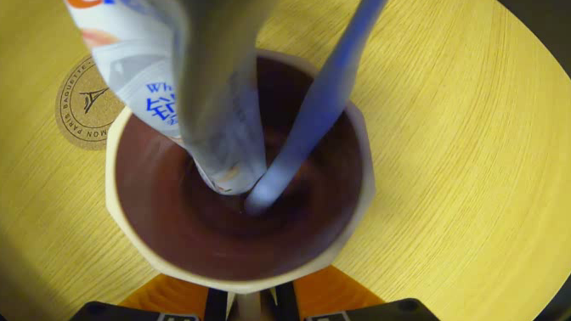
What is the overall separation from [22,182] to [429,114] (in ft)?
1.090

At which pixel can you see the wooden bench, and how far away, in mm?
[467,153], 184 mm

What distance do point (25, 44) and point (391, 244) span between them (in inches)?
15.58

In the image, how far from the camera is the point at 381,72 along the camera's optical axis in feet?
0.615

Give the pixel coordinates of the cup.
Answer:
[234, 205]

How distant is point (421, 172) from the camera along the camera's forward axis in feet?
0.585

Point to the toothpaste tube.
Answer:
[178, 25]

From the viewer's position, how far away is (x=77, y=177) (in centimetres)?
15.7

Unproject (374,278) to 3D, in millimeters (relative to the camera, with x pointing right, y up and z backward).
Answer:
(62, -91, -165)

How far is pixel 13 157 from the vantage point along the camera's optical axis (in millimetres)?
151

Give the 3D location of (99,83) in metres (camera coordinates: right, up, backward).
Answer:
(-0.141, 0.064, -0.168)

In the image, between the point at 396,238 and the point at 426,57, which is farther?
the point at 426,57

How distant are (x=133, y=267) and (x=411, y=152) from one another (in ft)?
0.683

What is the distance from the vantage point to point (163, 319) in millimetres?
65

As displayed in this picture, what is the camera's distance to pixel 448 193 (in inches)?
6.99

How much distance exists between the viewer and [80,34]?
173mm

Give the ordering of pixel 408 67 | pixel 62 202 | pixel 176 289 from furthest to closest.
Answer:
pixel 408 67
pixel 62 202
pixel 176 289

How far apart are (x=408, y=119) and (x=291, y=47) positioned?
0.339 ft

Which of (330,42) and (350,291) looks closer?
(350,291)

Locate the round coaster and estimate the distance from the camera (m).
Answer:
(85,106), 0.164 m

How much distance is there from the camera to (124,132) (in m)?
0.080
